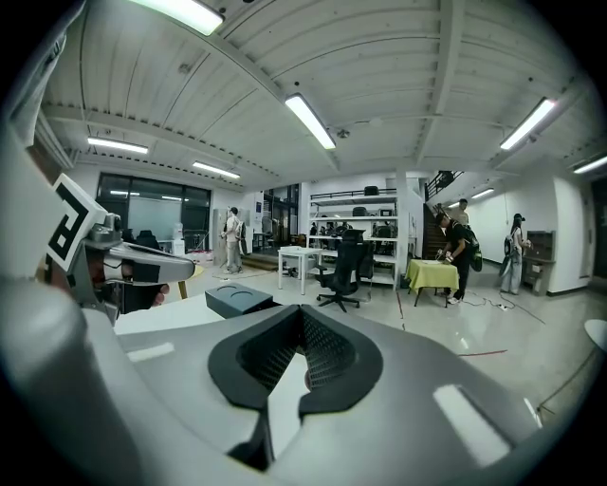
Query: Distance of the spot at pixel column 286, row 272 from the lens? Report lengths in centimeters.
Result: 363.3
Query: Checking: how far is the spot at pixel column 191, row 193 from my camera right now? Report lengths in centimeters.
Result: 420.0
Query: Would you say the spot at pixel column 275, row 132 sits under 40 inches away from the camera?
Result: nope
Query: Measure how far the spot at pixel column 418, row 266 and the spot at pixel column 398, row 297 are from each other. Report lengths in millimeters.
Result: 732
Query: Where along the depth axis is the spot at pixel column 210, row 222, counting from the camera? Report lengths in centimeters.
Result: 472.3
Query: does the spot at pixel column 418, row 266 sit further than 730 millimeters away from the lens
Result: yep
